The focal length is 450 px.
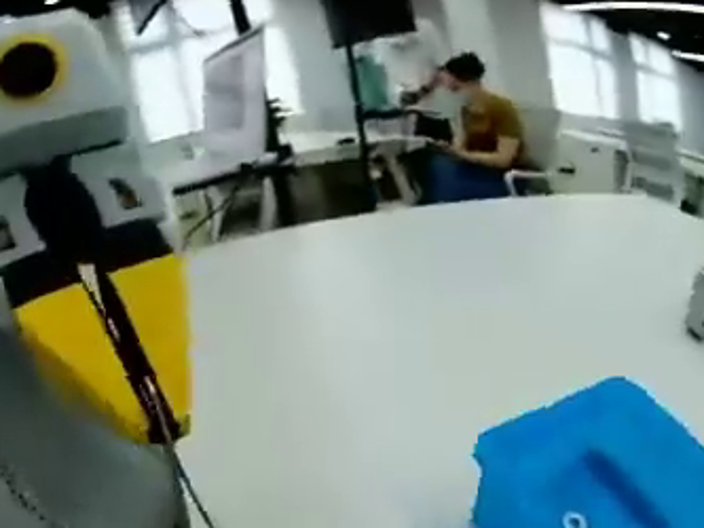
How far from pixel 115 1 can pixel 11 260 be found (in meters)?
4.100

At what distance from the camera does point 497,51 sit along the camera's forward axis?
328.1cm

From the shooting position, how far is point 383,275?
1.680 feet

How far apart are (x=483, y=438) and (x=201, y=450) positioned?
0.575ft

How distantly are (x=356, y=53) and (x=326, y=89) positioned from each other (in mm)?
2254

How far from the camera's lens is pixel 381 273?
518mm

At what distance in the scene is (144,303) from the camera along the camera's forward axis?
13.3 centimetres

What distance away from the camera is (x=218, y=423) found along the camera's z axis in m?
0.280

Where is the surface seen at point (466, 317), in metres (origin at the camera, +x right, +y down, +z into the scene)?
(0.107, 0.046, 0.408)

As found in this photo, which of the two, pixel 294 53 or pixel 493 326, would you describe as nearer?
pixel 493 326

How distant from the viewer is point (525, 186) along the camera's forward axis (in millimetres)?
1941

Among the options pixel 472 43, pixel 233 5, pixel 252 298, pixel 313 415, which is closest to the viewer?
pixel 313 415

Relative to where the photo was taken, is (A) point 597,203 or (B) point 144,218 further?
(A) point 597,203

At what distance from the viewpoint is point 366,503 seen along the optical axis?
214 millimetres

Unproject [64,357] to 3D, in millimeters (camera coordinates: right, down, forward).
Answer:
(-83, 25, 109)

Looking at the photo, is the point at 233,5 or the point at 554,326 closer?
the point at 554,326

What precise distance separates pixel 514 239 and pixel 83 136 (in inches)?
22.94

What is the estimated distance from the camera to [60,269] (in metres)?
0.122

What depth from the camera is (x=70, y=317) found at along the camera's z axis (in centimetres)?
11.6

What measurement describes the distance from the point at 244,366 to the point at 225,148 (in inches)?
23.54

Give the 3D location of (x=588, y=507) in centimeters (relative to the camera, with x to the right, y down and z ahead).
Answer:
(14.0, 11.9, 19.6)

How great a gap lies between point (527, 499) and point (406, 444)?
0.368 ft

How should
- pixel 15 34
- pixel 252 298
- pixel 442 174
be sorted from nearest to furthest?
pixel 15 34 < pixel 252 298 < pixel 442 174
